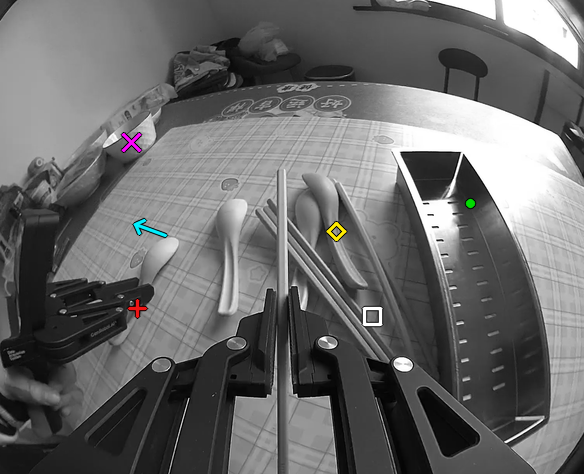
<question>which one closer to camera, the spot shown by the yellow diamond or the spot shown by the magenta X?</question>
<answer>the spot shown by the yellow diamond</answer>
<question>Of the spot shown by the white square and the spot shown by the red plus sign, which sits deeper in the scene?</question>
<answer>the spot shown by the red plus sign</answer>
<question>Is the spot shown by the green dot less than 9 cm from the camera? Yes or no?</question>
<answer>no</answer>
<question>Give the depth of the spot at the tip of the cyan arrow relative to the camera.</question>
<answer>around 30.7 cm</answer>
